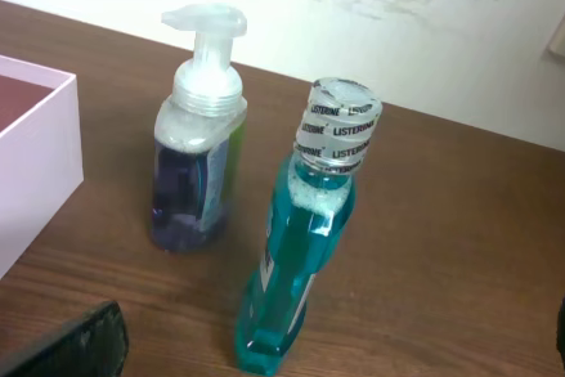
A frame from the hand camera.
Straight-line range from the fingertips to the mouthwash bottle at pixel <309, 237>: 8.5 centimeters.
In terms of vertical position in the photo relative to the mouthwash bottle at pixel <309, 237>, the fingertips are further down.
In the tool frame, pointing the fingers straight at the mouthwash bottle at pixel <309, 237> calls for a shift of 0.7 centimeters to the left and 2.9 centimeters down.
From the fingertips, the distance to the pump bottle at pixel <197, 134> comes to 18.4 centimeters.
